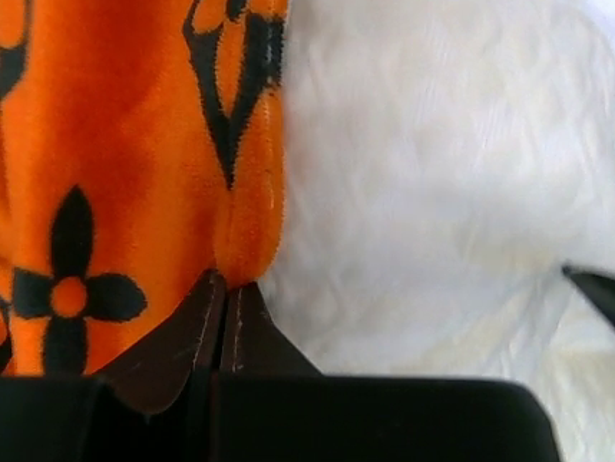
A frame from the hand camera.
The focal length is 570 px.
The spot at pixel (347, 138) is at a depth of 135 mm.
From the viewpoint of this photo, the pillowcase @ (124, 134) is 149 mm away.
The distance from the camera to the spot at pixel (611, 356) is 204 mm.
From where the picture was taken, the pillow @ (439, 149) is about 137 mm away.
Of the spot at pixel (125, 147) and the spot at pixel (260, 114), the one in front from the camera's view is the spot at pixel (260, 114).
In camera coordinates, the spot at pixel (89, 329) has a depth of 151 mm.
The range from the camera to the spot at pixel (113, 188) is 149 mm.
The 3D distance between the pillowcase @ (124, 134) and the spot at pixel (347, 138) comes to 62 mm.
